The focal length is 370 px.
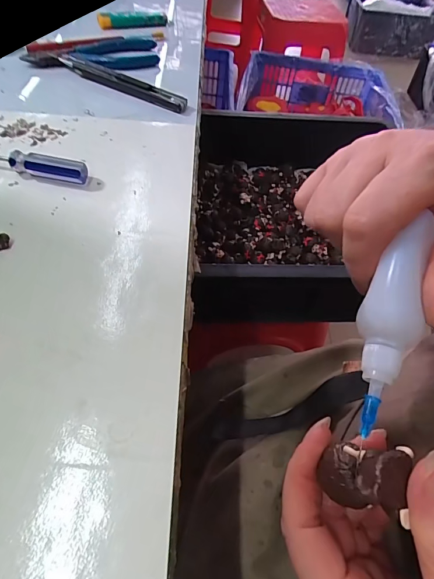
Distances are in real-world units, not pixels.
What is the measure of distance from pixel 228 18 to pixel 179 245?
1957 millimetres

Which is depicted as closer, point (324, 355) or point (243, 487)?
point (243, 487)

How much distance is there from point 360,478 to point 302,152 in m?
0.747

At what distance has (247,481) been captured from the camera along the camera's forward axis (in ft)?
0.950

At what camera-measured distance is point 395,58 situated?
2.341m

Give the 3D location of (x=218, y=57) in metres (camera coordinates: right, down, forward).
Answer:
(0.005, -0.753, 1.186)

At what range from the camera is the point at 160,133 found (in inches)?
11.62

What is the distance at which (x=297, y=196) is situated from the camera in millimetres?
216

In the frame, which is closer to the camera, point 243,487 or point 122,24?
point 243,487

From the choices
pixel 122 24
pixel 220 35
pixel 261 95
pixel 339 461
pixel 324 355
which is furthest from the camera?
pixel 220 35

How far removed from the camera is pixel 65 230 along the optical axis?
0.232 m

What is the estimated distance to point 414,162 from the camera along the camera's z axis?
16.0cm

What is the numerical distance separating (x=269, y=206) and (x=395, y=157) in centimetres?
51.6

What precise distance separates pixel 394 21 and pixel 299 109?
1.083 meters

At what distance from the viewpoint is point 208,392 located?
0.417 metres

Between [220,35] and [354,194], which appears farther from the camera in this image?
[220,35]

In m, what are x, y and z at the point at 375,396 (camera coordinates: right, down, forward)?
(0.068, 0.046, 0.157)

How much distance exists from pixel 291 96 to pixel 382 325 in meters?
1.402

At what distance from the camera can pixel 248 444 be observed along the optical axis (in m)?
0.316

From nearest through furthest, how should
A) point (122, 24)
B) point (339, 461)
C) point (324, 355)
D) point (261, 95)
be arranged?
point (339, 461), point (324, 355), point (122, 24), point (261, 95)

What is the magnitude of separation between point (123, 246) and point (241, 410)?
0.220m

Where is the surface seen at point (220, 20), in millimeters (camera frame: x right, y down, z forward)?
(16, -1305, 1771)

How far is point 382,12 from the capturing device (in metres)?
1.760
